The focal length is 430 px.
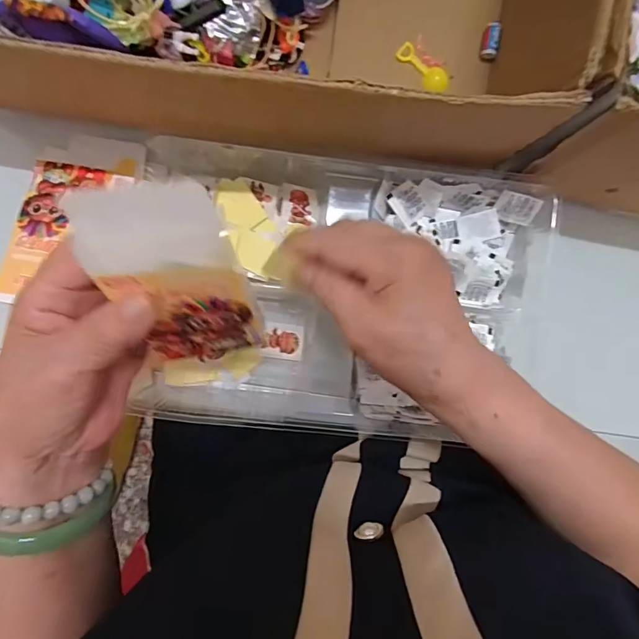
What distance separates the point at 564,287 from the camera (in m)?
0.997

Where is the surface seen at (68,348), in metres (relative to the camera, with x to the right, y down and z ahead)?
(-0.117, 0.014, 0.201)

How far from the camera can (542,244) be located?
992mm

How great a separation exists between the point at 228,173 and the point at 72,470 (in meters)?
0.246

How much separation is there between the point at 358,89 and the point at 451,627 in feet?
0.832

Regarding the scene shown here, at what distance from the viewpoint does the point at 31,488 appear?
22.4 cm

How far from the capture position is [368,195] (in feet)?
1.087

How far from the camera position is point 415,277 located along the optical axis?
0.211m

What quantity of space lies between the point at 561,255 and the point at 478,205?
2.484 ft

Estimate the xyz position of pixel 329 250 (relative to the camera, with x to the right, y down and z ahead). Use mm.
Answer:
(5, -37, 231)

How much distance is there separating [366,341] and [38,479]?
0.185 metres

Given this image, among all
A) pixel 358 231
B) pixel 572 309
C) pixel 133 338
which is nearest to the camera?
pixel 133 338

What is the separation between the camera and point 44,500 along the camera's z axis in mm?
232

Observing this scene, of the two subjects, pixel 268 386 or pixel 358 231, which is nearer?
pixel 358 231

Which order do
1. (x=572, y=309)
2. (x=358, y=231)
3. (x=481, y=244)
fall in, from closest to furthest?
(x=358, y=231), (x=481, y=244), (x=572, y=309)

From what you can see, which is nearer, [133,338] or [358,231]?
[133,338]

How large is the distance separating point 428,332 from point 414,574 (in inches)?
4.60

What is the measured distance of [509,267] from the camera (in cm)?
35.1

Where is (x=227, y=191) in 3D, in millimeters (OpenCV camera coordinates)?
(-76, -105, 353)

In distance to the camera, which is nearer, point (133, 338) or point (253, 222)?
point (133, 338)

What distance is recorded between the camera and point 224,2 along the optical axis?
283mm

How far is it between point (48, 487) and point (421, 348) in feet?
0.694

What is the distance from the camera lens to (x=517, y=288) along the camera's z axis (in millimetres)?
1063
